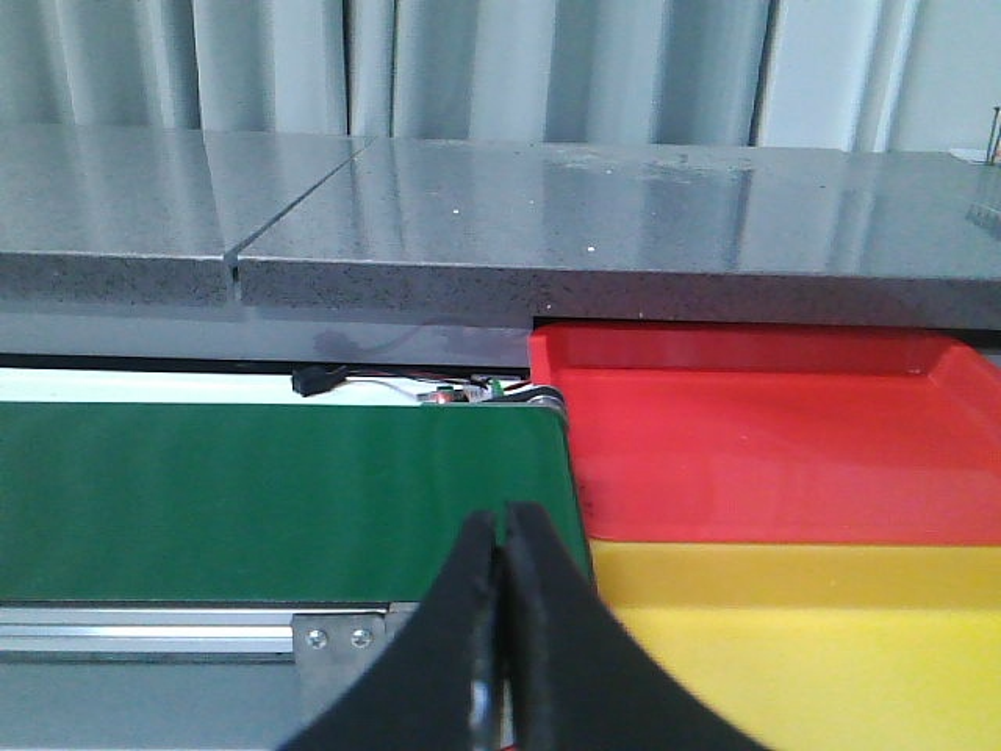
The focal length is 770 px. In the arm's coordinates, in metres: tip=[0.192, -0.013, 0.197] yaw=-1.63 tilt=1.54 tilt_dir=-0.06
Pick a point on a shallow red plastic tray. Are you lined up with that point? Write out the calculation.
Shallow red plastic tray: at (717, 434)
Spot straight below the gripper: below the picture
Gap right in the picture ≈ 0.146 m
Gap up in the picture ≈ 0.367 m
Picture right, in the arm's axes = (cos(yaw), sin(yaw)) = (cos(-1.63), sin(-1.63)) = (-0.059, -0.998)
Picture up, in the arm's axes = (-sin(yaw), cos(yaw)) = (0.998, -0.059)
Move = gap right · picture right + gap up · picture up = 0.146 · (-0.059, -0.998) + 0.367 · (0.998, -0.059) = (0.358, -0.167) m
Target = tip + move = (0.192, -0.013) + (0.358, -0.167) = (0.550, -0.180) m
Length of the move = √(0.358² + (-0.167)²) = 0.395 m
Lined up (within 0.02 m)? 0.395 ≥ 0.02, so no
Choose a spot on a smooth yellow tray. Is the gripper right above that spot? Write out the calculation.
Smooth yellow tray: at (821, 648)
Spot straight below the gripper: below the picture
Gap right in the picture ≈ 0.145 m
Gap up in the picture ≈ 0.181 m
Picture right, in the arm's axes = (cos(yaw), sin(yaw)) = (cos(-1.63), sin(-1.63)) = (-0.059, -0.998)
Picture up, in the arm's axes = (-sin(yaw), cos(yaw)) = (0.998, -0.059)
Move = gap right · picture right + gap up · picture up = 0.145 · (-0.059, -0.998) + 0.181 · (0.998, -0.059) = (0.172, -0.155) m
Target = tip + move = (0.192, -0.013) + (0.172, -0.155) = (0.364, -0.168) m
Length of the move = √(0.172² + (-0.155)²) = 0.232 m
Lined up (within 0.02 m)? 0.232 ≥ 0.02, so no
